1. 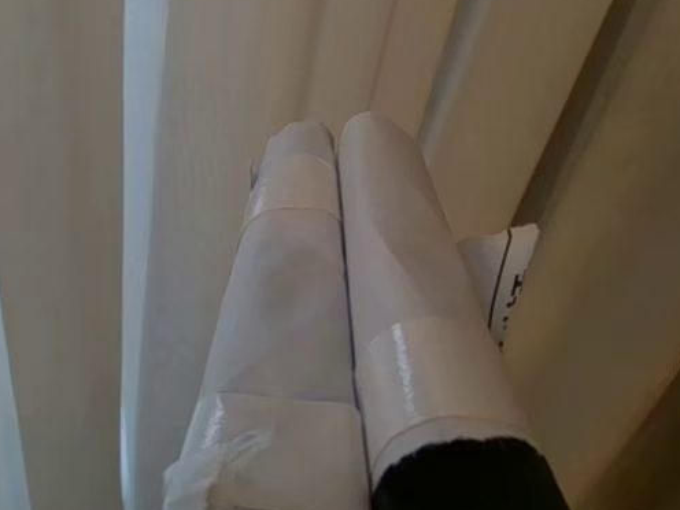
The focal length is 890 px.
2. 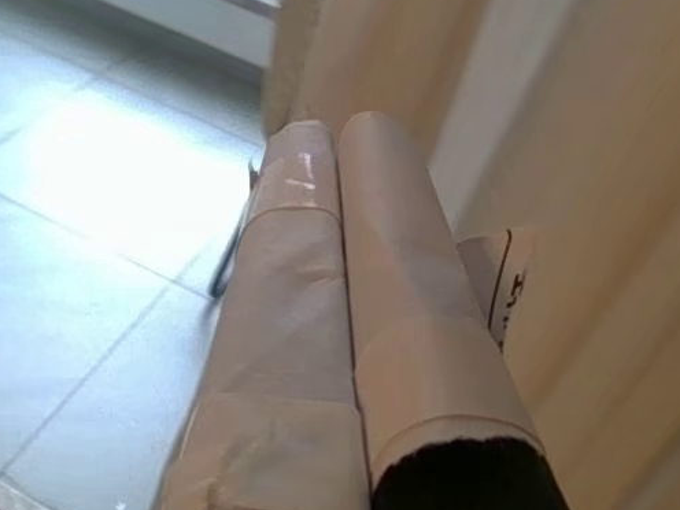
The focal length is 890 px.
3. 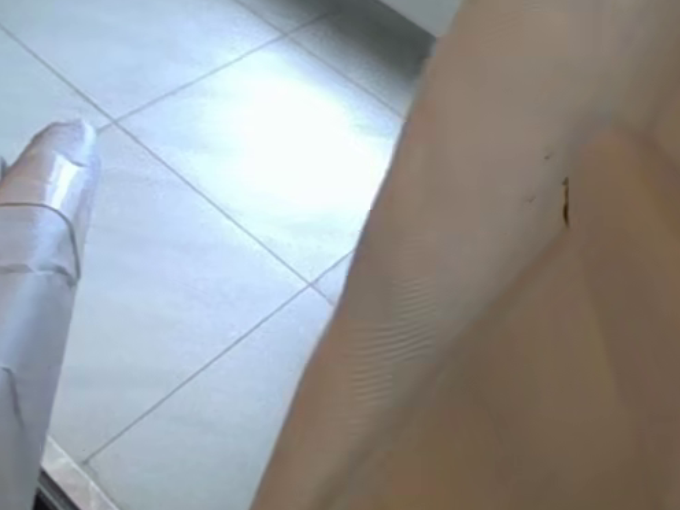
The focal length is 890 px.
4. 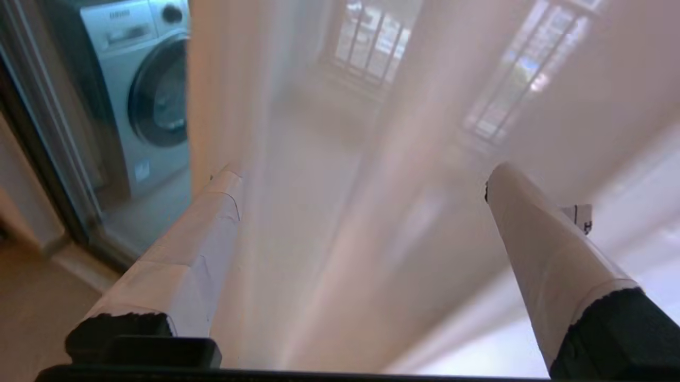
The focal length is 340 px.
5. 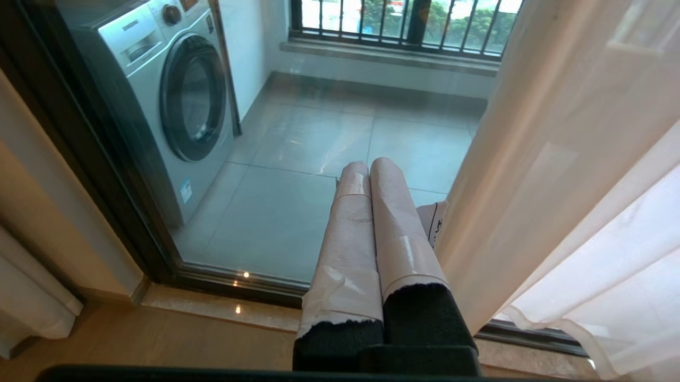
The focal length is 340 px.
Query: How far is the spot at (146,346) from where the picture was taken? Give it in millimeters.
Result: 1140 millimetres
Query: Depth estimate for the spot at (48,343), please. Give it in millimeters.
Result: 1151 millimetres
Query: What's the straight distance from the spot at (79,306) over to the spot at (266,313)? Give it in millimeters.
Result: 641 millimetres
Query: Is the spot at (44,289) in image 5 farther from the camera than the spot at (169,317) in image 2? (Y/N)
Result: N
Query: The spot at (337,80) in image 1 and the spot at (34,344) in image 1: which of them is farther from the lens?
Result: the spot at (34,344) in image 1
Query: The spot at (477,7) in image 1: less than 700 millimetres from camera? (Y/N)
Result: Y
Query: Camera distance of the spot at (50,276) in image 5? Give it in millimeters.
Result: 1038 millimetres
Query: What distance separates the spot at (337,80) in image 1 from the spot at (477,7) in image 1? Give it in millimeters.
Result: 92 millimetres
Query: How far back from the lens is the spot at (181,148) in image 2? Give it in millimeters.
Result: 2264 millimetres
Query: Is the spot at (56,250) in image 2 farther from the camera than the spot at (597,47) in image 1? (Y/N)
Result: Y
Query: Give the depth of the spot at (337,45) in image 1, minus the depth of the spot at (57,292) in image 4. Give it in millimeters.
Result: -651 millimetres
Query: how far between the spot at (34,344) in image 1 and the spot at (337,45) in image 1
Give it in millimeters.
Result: 351 millimetres
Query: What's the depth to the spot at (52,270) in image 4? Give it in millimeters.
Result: 1210 millimetres
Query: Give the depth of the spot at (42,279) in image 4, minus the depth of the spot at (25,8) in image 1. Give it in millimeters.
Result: 705 millimetres
